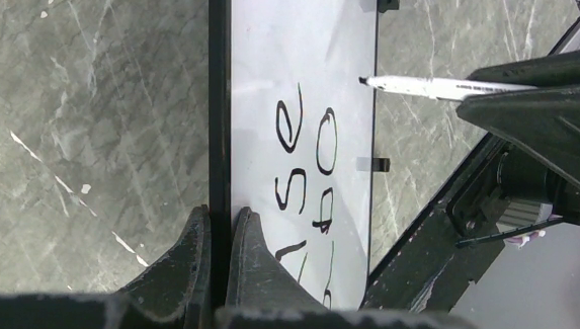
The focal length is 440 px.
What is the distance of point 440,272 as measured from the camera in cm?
50.5

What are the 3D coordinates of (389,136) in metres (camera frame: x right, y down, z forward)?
(0.099, -0.028, 0.451)

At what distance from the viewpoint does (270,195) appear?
0.556 feet

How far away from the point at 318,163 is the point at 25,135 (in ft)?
0.658

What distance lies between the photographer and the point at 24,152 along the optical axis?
27.8cm

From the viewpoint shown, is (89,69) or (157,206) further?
(157,206)

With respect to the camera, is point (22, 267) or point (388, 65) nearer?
point (22, 267)

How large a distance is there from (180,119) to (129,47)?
0.065m

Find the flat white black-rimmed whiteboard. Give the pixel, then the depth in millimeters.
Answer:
(297, 24), 186 millimeters

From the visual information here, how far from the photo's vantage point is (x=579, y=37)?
60.7cm

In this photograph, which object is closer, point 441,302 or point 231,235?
point 231,235

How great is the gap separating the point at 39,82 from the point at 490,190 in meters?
0.477

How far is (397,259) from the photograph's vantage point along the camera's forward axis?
46.8 cm

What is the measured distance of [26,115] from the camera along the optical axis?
277mm

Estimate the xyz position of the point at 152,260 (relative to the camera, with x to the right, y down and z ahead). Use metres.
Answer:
(-0.108, 0.075, 0.333)

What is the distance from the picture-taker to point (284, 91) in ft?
0.580

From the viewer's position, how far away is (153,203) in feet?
1.079

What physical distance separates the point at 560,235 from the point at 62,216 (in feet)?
2.050
